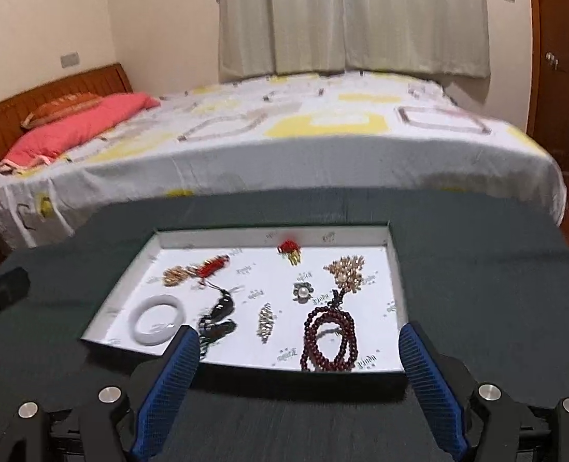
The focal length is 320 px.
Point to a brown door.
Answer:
[565,35]

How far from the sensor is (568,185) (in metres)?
1.513

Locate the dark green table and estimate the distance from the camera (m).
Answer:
(529, 304), 0.266 m

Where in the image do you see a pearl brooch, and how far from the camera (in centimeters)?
[302, 292], 33.5 centimeters

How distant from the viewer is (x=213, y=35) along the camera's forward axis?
176.6 cm

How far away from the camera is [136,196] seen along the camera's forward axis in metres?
0.710

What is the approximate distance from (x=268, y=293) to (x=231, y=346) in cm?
7.8

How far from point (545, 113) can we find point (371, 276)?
2197 mm

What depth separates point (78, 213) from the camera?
0.775 m

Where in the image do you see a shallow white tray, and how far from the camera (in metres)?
(117, 294), 0.347 metres

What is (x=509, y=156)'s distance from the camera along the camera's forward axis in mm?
490

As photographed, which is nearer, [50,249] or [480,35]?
[50,249]

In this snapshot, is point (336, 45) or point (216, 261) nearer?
point (216, 261)

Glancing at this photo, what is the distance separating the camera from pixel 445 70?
1517 mm

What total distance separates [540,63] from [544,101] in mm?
268

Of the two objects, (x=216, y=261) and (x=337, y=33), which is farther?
(x=337, y=33)

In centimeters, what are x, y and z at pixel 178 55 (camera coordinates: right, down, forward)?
(-74.2, -121.6, 186.6)

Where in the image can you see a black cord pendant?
(218, 315)

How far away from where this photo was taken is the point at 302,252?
398 millimetres

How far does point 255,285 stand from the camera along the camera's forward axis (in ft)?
1.180

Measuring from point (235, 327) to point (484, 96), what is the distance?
81.53 inches

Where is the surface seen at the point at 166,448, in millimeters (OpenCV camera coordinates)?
(-100, 175, 202)

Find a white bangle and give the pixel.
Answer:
(156, 320)
